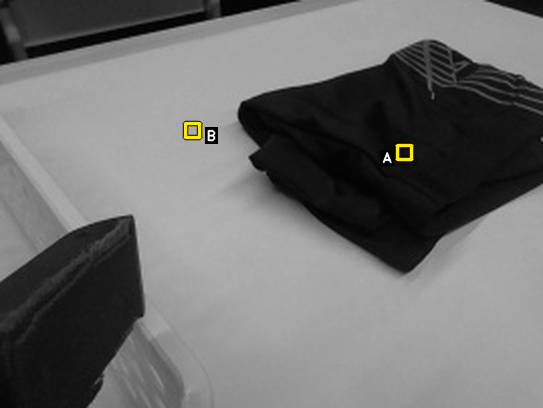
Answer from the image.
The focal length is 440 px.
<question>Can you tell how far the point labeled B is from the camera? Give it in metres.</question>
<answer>0.326 m</answer>
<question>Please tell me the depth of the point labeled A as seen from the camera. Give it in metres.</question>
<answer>0.253 m</answer>
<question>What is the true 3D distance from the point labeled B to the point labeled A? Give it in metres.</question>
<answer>0.156 m</answer>
